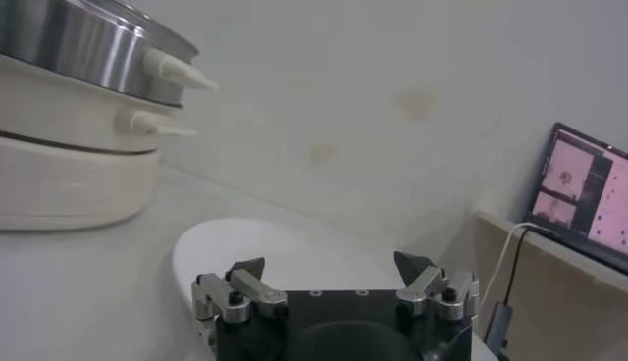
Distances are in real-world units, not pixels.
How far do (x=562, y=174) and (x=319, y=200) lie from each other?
23.35 inches

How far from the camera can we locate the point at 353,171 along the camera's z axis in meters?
0.73

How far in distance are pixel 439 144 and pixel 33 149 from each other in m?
0.71

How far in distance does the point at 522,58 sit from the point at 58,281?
0.90 m

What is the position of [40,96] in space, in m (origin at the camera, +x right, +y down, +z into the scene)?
(-0.223, -0.073, 0.259)

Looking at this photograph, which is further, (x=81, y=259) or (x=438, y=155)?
(x=438, y=155)

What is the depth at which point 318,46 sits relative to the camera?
67.3 cm

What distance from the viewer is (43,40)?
0.25m

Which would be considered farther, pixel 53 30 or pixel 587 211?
pixel 587 211

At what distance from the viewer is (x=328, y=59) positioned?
679 mm

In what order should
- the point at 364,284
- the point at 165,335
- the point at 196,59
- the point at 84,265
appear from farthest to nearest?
1. the point at 196,59
2. the point at 364,284
3. the point at 84,265
4. the point at 165,335

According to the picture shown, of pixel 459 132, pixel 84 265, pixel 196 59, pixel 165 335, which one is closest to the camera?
pixel 165 335

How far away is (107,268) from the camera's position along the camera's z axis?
29.5 cm

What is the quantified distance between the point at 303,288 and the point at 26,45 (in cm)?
34.1

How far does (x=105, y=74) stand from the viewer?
283 millimetres

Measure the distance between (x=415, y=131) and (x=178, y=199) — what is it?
1.688 feet

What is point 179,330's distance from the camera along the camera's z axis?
25.7 cm

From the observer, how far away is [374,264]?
587mm

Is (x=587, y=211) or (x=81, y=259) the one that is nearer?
(x=81, y=259)

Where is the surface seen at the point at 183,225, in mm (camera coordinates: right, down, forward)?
(-182, 53, 444)

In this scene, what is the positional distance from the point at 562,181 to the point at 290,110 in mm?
672

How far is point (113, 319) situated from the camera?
24.2cm

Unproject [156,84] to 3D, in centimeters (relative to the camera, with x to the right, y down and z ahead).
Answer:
(-16.9, -10.8, 34.0)
